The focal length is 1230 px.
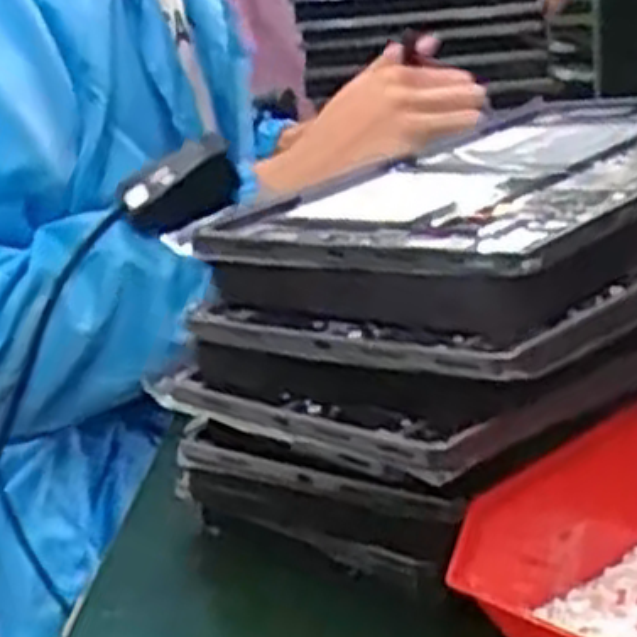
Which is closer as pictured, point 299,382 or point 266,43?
point 299,382

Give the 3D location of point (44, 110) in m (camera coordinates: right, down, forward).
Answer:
(-0.161, -0.123, 0.751)

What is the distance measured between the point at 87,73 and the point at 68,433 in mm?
237

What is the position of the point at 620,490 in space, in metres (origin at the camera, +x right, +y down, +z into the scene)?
(0.126, 0.072, 0.505)

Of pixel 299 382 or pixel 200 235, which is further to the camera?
pixel 200 235

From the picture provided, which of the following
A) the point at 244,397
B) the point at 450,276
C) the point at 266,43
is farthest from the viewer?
the point at 266,43

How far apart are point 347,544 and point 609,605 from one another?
0.107 metres

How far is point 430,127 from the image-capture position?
76.7 centimetres

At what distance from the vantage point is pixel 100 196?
0.784 meters

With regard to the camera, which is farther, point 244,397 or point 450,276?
point 244,397

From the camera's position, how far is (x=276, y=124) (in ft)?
3.409

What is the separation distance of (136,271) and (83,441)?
0.514 feet

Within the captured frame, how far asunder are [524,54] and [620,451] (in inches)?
30.92

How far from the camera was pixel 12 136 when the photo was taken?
2.381ft

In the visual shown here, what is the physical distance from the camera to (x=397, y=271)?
42.3 cm

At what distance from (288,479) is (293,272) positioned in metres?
0.094

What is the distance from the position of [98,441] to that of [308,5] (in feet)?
1.960

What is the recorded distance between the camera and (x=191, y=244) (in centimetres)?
49.8

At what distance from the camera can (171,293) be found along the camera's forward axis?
74.5 centimetres

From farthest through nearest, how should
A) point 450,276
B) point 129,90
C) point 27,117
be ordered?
point 129,90, point 27,117, point 450,276

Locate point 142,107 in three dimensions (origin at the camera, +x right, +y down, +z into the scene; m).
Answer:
(-0.117, -0.141, 0.846)

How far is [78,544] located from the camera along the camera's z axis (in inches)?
32.81

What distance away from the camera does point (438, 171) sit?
1.837 ft
